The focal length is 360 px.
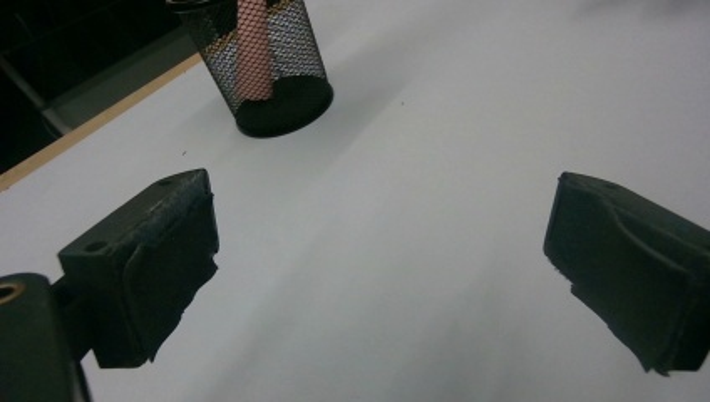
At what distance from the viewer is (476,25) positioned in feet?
1.07

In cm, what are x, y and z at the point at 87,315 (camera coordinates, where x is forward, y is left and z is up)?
(6.4, 4.7, -2.1)

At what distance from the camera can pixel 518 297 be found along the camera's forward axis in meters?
0.14

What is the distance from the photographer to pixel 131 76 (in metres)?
1.58

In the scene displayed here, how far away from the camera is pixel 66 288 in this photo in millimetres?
63

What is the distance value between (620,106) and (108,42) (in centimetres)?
190.8

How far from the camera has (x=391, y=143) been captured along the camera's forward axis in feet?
0.77

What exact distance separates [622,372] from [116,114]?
1.619 ft

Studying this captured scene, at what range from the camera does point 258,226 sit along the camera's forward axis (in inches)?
8.15

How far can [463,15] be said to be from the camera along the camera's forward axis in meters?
0.35

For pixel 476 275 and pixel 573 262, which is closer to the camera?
pixel 573 262

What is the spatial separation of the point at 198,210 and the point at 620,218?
91mm

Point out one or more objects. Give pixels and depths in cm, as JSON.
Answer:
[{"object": "pink handle", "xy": [253, 51], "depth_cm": 23.6}]

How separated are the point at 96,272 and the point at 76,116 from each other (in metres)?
1.76

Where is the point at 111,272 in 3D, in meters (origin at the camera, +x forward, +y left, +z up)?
(0.062, 0.041, -0.012)

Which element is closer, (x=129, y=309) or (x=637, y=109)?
(x=129, y=309)

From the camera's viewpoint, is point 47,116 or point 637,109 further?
point 47,116

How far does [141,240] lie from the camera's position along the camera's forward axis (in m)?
0.07
